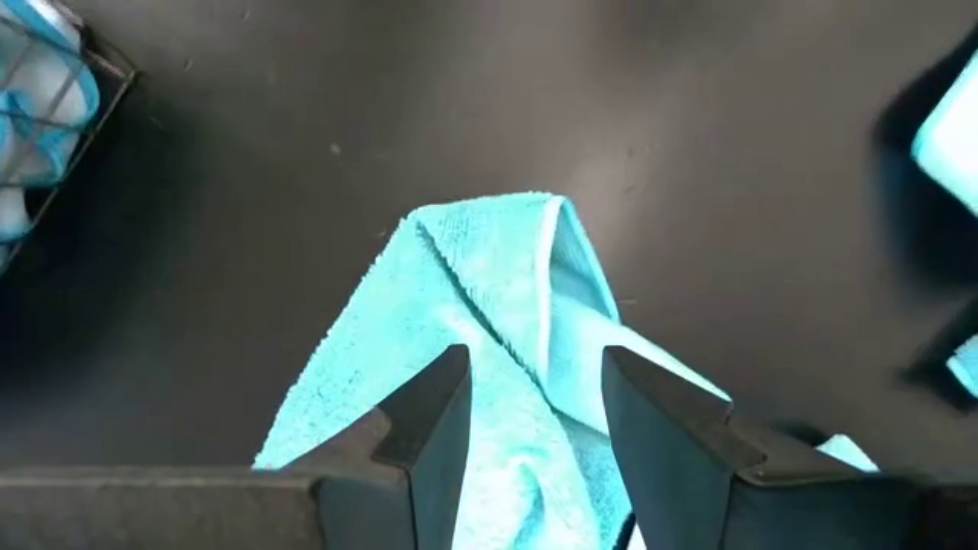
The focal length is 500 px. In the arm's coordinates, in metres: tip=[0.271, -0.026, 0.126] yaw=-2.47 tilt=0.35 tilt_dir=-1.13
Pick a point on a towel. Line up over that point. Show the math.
Towel: at (492, 260)
Where the gripper would land: (497, 323)
Offset right in the image ~ -0.002 m
Offset up in the image ~ 0.027 m
Image right, in the arm's axes = (cos(yaw), sin(yaw)) = (cos(-2.47), sin(-2.47)) = (-0.783, -0.622)
Image up, in the arm's axes = (-sin(yaw), cos(yaw)) = (0.622, -0.783)
Move = offset right * image right + offset up * image up = -0.002 * (-0.783, -0.622) + 0.027 * (0.622, -0.783) = (0.018, -0.020) m
Goal = tip + move = (0.271, -0.026) + (0.018, -0.020) = (0.289, -0.046) m
Distance to move = sqrt(0.018**2 + (-0.020)**2) = 0.027 m
Lined up to begin with (within 0.02 m)? 0.027 >= 0.02, so no
